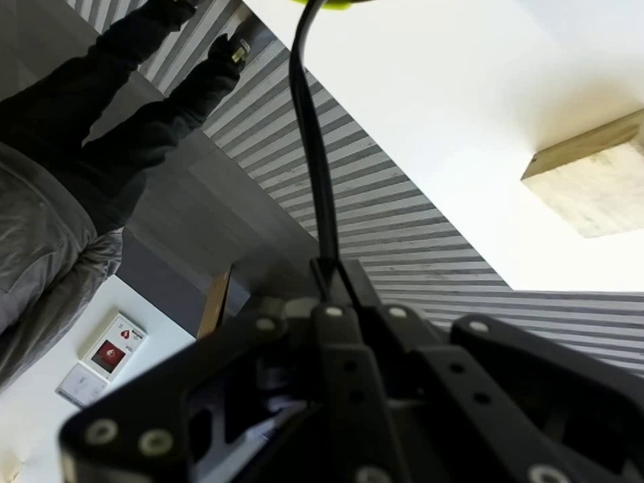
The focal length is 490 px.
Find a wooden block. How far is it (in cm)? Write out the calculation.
Position in the image: (603, 176)
Edge pixels: (589, 131), (629, 230)
Size in pixels = √((629 - 589)² + (230 - 131)²) = 107 px
True size ≈ 7.1 cm
Depth = focal length × true size / size in pixels = 490 × 7.1 / 107 = 32.5 cm
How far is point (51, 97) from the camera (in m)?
1.171
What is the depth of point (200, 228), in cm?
366.1
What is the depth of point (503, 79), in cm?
31.4
